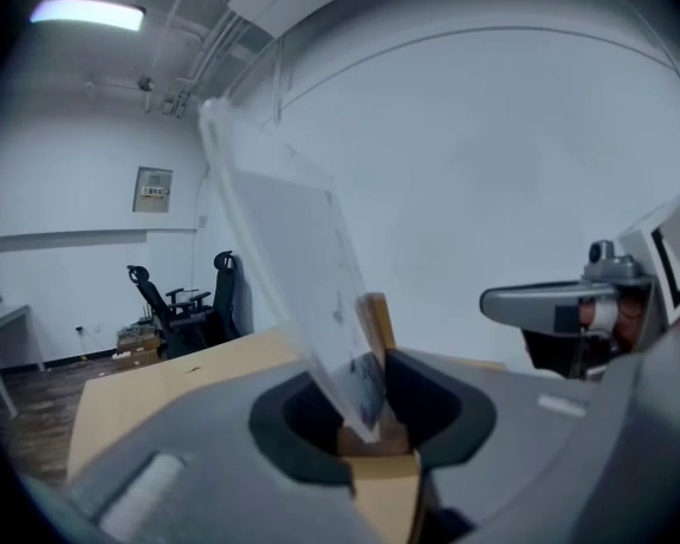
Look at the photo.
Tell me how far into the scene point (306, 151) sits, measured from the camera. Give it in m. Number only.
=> 0.833
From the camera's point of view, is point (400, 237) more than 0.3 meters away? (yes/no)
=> yes
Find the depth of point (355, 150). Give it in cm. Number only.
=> 66.5
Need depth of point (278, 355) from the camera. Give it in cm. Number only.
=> 62.5
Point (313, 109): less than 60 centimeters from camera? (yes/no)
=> no
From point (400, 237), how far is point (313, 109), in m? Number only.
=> 0.879
